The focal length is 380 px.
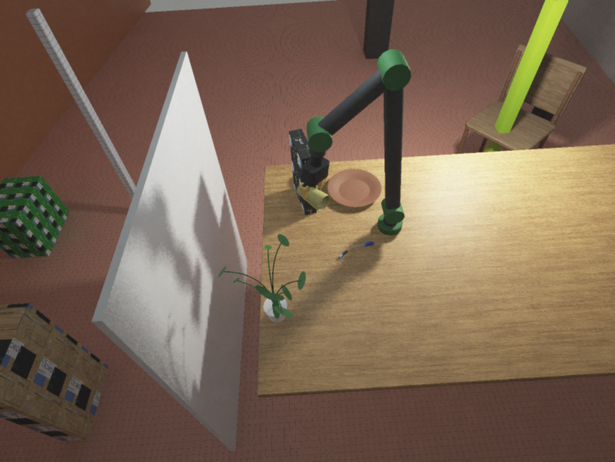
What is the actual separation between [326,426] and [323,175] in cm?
126.5

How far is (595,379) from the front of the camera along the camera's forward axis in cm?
194.5

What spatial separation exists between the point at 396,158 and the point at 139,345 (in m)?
0.93

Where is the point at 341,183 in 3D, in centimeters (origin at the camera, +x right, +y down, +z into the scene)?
(15.6, -21.6, 174.7)

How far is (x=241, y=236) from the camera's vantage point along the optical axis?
2.62 meters

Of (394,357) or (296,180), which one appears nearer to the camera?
(394,357)

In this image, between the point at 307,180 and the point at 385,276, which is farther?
the point at 385,276

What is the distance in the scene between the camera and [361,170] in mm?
1771

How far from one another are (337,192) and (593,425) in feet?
5.40

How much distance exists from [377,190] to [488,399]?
3.928 feet

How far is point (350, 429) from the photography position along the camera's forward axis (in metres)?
1.85

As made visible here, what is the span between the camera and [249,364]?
2.07 m

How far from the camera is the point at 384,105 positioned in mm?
1124

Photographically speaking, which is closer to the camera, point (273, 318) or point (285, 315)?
point (285, 315)

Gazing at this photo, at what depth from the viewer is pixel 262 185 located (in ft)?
9.61

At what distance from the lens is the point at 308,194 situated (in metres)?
1.38

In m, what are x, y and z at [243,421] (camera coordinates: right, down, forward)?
(-0.317, 0.941, 1.889)
